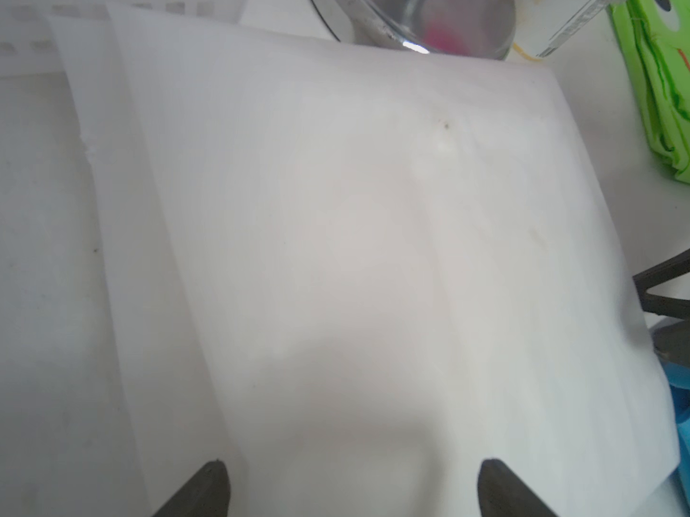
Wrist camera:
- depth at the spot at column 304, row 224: 105 mm.
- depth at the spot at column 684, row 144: 330 mm.
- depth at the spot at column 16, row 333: 100 mm.
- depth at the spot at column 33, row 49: 117 mm.
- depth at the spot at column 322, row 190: 110 mm.
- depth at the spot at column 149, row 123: 104 mm.
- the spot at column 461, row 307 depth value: 125 mm.
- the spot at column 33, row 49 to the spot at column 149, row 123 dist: 62 mm.
